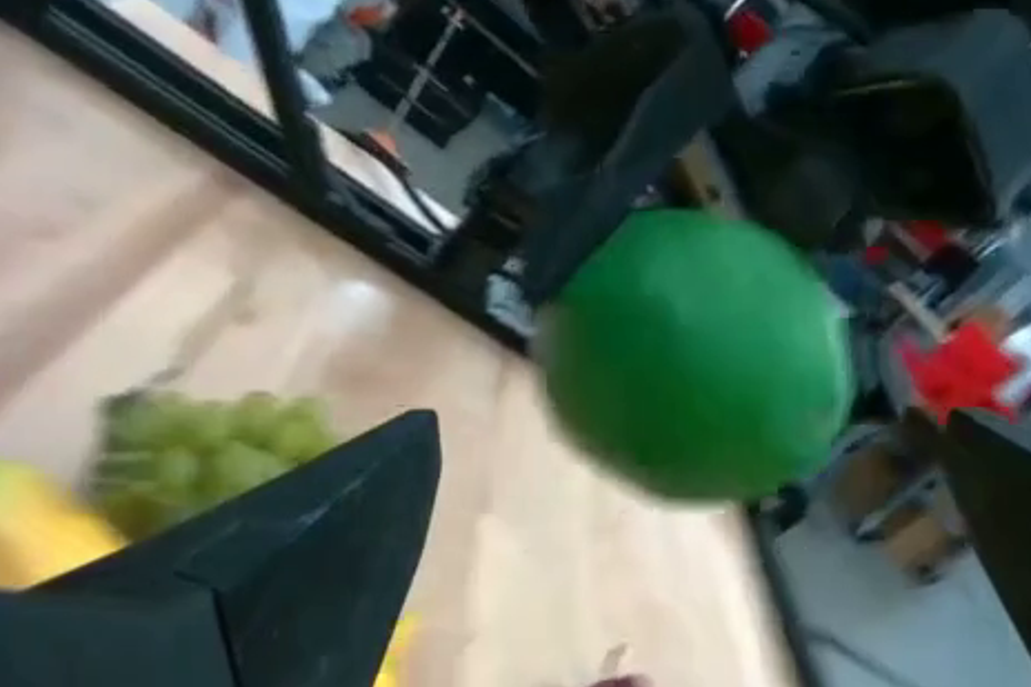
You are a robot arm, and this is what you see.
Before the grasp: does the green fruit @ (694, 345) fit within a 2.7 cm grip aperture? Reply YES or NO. NO
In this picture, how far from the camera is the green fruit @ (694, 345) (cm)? 14.5 cm
